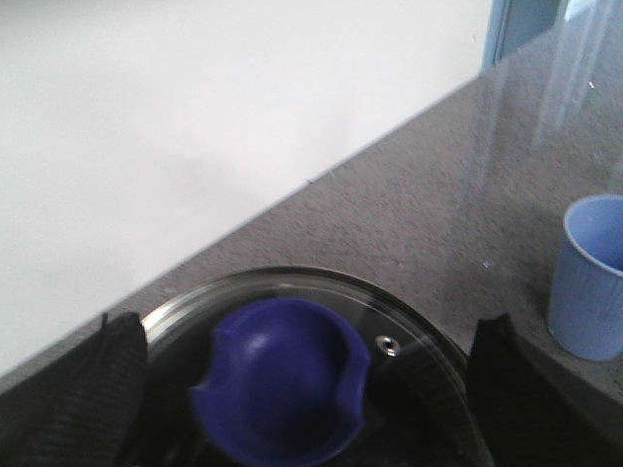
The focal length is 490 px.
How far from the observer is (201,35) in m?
0.364

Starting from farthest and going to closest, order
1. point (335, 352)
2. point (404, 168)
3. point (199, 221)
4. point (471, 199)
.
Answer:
point (404, 168)
point (471, 199)
point (199, 221)
point (335, 352)

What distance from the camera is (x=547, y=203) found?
502 millimetres

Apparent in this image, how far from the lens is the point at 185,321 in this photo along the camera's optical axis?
0.244 m

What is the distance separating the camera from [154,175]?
386 mm

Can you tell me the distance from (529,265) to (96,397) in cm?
42.4

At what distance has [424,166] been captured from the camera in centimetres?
55.2

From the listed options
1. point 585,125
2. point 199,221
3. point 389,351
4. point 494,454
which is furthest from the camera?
point 585,125

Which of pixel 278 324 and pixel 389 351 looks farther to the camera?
pixel 389 351

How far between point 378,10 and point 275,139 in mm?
167

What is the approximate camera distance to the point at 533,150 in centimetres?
57.1

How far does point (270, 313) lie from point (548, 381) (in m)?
0.111

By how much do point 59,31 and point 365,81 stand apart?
30.9 cm

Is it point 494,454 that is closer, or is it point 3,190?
point 494,454

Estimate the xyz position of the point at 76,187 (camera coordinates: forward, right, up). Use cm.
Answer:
(34.7, -16.7, 3.3)

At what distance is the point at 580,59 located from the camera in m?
0.720

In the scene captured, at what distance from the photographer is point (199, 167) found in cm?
41.5

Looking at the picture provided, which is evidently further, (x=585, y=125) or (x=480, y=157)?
(x=585, y=125)

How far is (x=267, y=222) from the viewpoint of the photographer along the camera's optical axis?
49.0cm

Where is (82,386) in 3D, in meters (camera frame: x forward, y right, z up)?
(0.084, -0.039, -0.026)

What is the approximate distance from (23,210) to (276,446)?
0.874ft

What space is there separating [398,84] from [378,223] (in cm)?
18.3

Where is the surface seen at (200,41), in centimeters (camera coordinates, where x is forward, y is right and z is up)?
(36.6, -8.4, 14.6)
